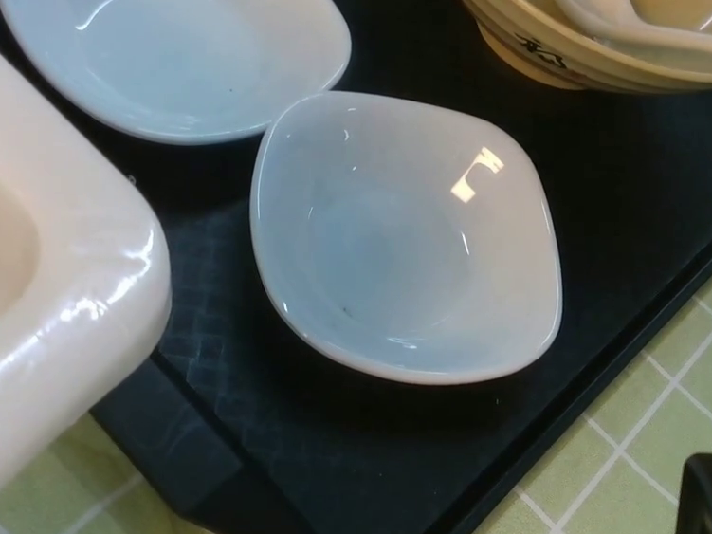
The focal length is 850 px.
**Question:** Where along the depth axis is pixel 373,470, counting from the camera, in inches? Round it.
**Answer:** Estimated at 12 in.

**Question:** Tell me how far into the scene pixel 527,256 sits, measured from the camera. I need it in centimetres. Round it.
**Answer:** 35 cm, roughly.

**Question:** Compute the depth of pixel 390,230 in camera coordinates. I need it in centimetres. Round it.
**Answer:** It's 36 cm away.

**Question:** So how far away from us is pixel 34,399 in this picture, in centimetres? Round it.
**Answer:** 15 cm from the camera.

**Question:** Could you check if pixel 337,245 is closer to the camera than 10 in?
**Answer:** Nope

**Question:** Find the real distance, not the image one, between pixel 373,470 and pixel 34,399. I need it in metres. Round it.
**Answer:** Best guess: 0.17 m.

